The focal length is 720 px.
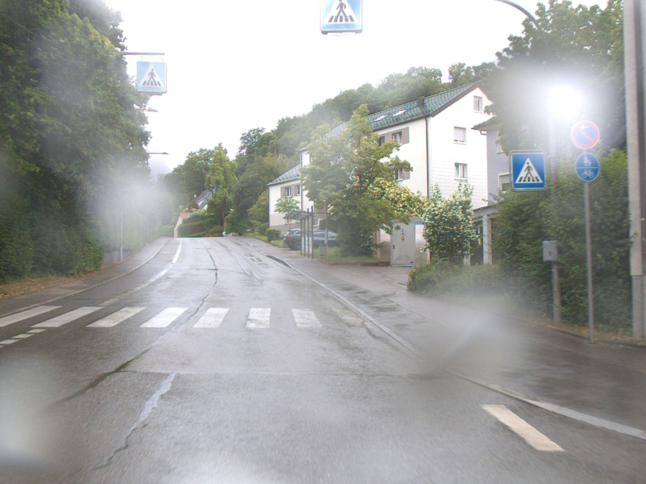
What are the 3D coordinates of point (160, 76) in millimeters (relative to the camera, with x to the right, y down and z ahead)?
(-4166, -4049, 18444)

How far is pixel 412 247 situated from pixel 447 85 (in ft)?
100

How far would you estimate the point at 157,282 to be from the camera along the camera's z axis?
82.7 feet

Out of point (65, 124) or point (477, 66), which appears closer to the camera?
point (477, 66)

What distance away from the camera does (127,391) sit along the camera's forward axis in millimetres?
7575

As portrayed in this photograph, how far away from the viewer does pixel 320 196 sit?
1582 inches

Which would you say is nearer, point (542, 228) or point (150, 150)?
point (542, 228)

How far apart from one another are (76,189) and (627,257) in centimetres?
1960

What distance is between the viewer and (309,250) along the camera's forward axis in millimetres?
45165

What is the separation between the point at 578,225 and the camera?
39.5ft

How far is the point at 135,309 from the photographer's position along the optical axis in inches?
643

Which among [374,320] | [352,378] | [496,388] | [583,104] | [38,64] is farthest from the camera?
[583,104]

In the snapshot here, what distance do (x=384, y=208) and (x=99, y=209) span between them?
16.0 metres

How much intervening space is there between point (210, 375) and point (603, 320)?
659 cm

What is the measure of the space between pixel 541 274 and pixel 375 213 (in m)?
26.0

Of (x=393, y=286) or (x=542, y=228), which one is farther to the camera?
(x=393, y=286)

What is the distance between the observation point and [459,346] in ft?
35.2

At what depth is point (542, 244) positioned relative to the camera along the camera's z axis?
13034 millimetres

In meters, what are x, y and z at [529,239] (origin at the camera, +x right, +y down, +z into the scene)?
(3.81, -0.04, 13.35)

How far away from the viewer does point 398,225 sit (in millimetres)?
40804

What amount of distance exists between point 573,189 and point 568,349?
120 inches

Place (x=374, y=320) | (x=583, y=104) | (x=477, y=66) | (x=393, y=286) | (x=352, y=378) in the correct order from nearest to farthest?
(x=352, y=378)
(x=477, y=66)
(x=374, y=320)
(x=393, y=286)
(x=583, y=104)

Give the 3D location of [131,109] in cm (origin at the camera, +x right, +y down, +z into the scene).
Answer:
(-1000, -658, 3750)
